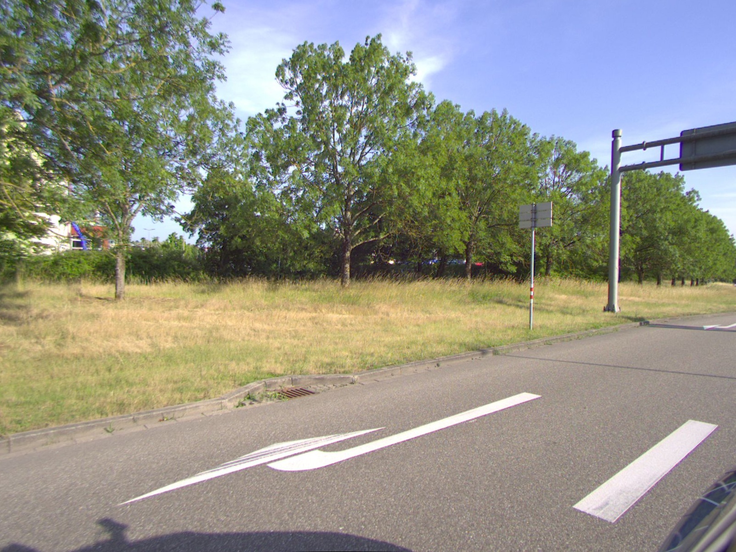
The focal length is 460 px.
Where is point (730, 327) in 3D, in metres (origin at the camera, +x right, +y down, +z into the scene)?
(10.92, 1.51, 14.33)

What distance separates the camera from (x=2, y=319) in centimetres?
976

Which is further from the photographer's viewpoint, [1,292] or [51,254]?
[51,254]

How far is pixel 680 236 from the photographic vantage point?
39.4 metres

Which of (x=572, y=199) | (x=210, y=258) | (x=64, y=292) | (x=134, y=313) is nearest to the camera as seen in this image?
(x=134, y=313)

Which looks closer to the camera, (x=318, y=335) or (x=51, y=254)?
(x=318, y=335)

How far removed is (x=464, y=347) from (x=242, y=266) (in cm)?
2302

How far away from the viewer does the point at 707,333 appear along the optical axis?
42.3 ft

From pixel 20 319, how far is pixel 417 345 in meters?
8.97

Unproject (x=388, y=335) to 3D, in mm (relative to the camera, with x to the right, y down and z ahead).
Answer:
(470, 1332, 10765)

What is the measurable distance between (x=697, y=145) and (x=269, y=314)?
1714 cm

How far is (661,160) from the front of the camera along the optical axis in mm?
18473

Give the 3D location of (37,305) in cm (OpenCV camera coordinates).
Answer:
(-881, 75, 1179)

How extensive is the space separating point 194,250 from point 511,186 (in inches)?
780

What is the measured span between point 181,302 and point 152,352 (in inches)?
215

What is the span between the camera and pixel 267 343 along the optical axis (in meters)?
8.81

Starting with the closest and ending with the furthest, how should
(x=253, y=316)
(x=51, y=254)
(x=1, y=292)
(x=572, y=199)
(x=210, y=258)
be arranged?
1. (x=253, y=316)
2. (x=1, y=292)
3. (x=51, y=254)
4. (x=210, y=258)
5. (x=572, y=199)

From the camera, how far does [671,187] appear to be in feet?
145

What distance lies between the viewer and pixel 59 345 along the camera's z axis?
777 cm

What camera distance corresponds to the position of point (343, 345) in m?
8.99

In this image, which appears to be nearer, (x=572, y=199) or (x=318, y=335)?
(x=318, y=335)

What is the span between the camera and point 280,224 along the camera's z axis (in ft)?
61.3

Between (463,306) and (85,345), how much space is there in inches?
498
